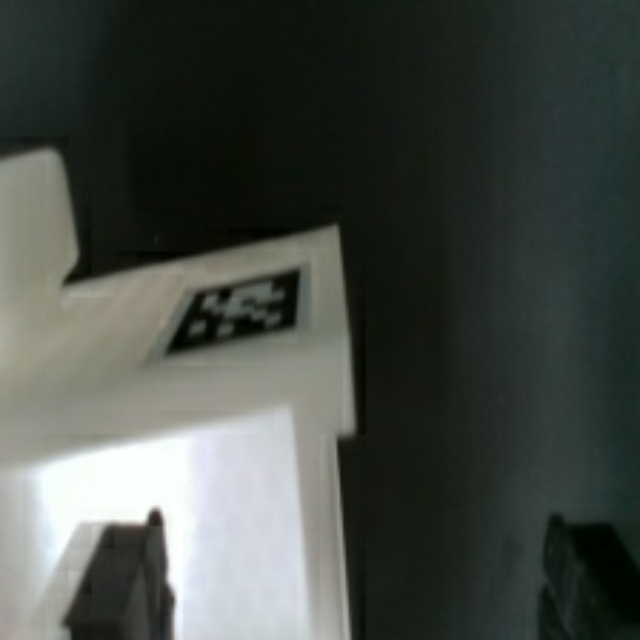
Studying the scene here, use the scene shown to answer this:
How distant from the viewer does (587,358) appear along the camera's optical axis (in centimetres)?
10.6

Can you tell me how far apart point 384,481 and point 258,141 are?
54 millimetres

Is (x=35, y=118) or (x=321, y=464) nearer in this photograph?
(x=321, y=464)

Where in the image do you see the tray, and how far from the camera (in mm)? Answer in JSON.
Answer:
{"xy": [172, 430], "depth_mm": 60}

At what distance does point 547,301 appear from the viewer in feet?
0.341

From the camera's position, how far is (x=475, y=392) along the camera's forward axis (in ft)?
0.352

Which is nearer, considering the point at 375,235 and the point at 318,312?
the point at 318,312

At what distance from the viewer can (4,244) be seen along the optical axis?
70mm

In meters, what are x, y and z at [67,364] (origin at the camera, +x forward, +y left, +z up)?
(0.068, 0.038, -0.004)

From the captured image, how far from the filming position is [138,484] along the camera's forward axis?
4.27 inches

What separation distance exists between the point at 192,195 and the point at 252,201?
1.3 cm

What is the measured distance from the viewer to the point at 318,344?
60 mm

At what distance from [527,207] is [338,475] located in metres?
0.056

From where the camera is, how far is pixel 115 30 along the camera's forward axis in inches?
3.68

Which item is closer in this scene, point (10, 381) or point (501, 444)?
point (10, 381)

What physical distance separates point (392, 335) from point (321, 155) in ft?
0.094

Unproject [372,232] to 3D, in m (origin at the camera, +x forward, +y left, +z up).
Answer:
(0.101, -0.011, 0.010)

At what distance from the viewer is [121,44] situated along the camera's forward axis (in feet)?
0.308
